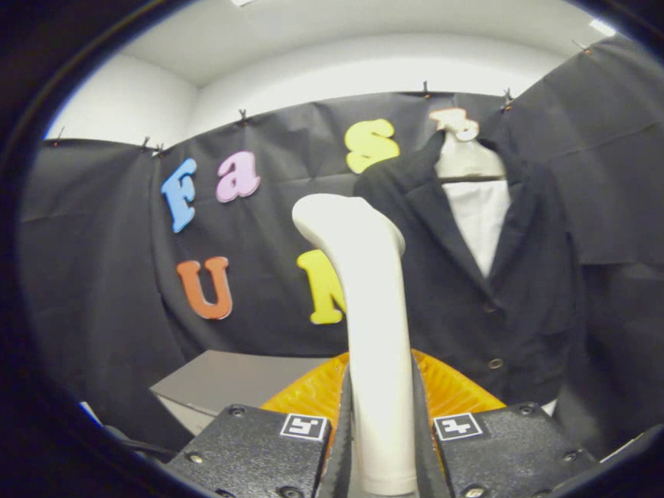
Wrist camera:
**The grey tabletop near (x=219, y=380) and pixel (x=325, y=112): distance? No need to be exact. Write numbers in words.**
forty-three inches

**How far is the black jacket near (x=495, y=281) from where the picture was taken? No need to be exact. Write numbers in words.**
twelve inches

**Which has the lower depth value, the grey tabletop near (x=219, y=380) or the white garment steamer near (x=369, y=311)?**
the white garment steamer

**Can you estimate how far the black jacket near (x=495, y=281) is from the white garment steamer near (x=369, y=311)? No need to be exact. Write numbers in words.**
twelve inches

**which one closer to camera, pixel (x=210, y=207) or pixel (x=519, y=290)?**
pixel (x=519, y=290)

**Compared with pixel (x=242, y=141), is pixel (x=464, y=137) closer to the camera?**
yes

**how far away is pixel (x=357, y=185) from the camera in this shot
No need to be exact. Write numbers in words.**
seventeen inches

